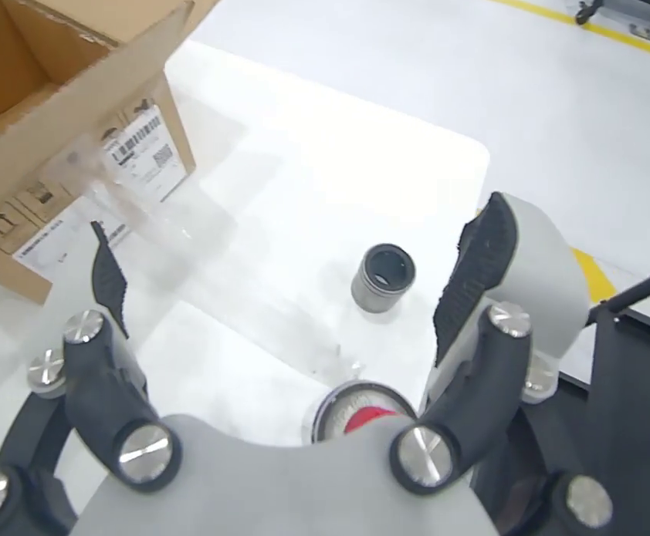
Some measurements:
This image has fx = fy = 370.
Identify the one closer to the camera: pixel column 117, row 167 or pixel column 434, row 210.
The closer one is pixel column 117, row 167.
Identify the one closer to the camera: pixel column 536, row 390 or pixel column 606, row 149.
The closer one is pixel column 536, row 390.
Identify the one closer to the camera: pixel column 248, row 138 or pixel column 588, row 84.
The closer one is pixel column 248, row 138.
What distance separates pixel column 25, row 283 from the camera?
Roughly 33.1 cm.
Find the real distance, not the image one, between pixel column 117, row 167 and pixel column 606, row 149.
Roughly 174.4 cm.
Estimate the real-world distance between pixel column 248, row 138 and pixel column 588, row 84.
My estimate is 182.1 cm.
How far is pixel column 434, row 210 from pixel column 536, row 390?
I get 40.7 cm.
